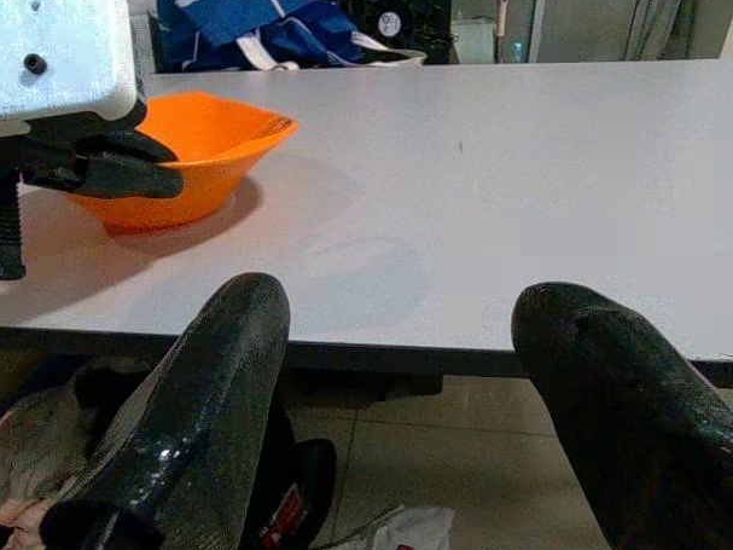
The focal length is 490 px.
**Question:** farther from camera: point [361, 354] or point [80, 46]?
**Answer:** Point [361, 354].

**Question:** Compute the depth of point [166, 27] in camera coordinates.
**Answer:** 90.4 centimeters.

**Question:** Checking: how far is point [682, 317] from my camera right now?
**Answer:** 21.9 centimeters.

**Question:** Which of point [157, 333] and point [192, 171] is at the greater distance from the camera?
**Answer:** Point [192, 171].

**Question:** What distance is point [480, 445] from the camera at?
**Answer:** 93.3 centimeters.

